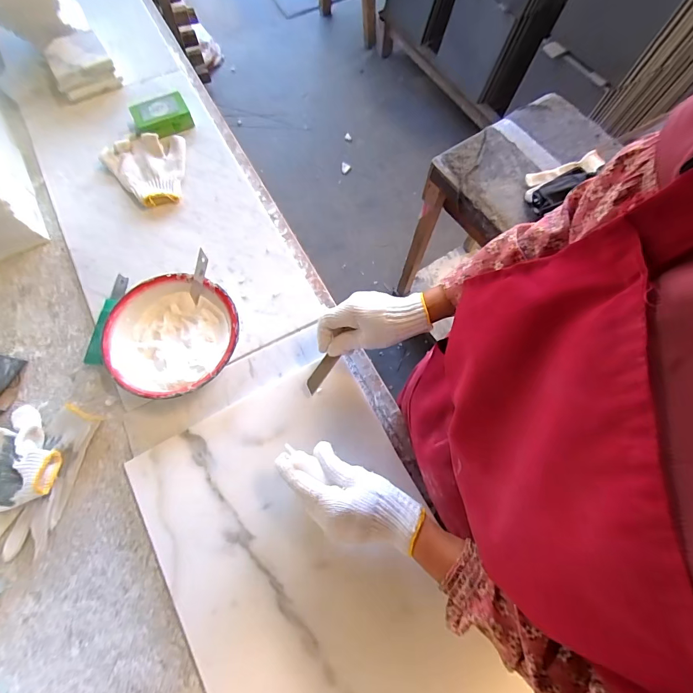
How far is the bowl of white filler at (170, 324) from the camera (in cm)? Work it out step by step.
Opposite edges: (108, 372), (231, 298)
Real size: about 19.7 cm
Size in the image = sqrt((231 - 108)^2 + (372 - 298)^2) = 144 px
Focal length: about 370 px
Depth = focal length * real size / size in the image = 370 * 19.7 / 144 = 50.6 cm
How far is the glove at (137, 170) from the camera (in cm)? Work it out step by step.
Opposite edges: (99, 158), (186, 158)
Real size: about 14.6 cm
Size in the image = 186 - 99 = 87 px
Depth = focal length * real size / size in the image = 370 * 14.6 / 87 = 62.1 cm
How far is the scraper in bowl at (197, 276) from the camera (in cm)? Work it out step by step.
Opposite edges: (204, 252), (193, 302)
Real size: about 7.0 cm
Size in the image = sqrt((204 - 193)^2 + (302 - 252)^2) = 51 px
Depth = focal length * real size / size in the image = 370 * 7.0 / 51 = 50.8 cm
